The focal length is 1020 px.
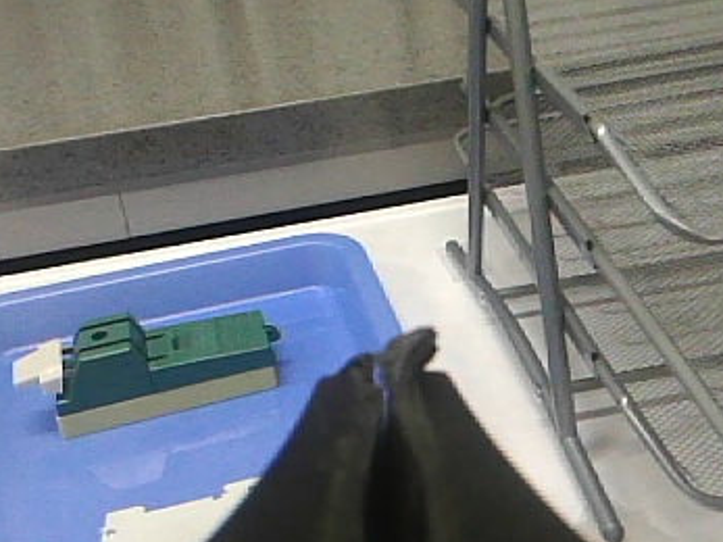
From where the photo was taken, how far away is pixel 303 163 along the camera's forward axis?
74.6cm

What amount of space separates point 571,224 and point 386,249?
0.932 ft

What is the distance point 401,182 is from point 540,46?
0.22 m

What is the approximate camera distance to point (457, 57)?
76.1 centimetres

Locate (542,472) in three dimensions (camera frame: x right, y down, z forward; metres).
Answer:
(0.089, 0.098, 0.509)

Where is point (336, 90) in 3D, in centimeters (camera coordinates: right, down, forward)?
(-1.8, -13.0, 72.7)

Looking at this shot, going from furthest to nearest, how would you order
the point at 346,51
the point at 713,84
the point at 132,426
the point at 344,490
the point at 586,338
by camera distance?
the point at 346,51 → the point at 132,426 → the point at 713,84 → the point at 586,338 → the point at 344,490

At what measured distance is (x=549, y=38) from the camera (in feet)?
1.91

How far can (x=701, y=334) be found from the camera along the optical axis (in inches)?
21.77

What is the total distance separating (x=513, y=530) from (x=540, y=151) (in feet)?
1.29

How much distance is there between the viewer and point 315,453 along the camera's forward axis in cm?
9.9

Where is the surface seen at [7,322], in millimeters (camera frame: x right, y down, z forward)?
(-219, 31, 642)

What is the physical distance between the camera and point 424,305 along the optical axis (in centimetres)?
64.9

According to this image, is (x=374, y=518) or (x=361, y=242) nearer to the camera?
(x=374, y=518)

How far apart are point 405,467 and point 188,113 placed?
648 millimetres

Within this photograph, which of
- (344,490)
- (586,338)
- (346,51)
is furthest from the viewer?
(346,51)

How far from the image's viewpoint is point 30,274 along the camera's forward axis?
2.446 feet

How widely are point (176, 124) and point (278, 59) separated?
0.439ft

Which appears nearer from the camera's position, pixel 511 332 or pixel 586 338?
pixel 586 338

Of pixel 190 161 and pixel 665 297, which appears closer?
pixel 665 297

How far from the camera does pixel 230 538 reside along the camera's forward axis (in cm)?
8.2

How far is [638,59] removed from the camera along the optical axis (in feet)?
1.78

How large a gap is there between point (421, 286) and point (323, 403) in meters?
0.56
